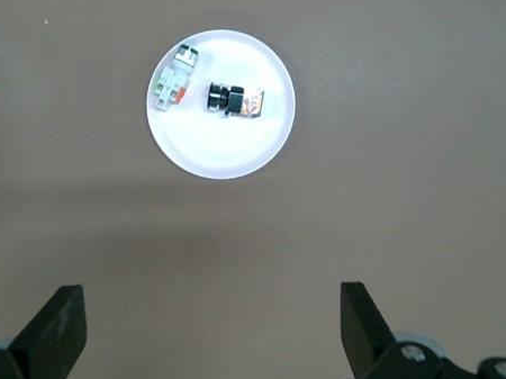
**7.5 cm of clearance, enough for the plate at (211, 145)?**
No.

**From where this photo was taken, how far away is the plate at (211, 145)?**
Roughly 55.3 cm.

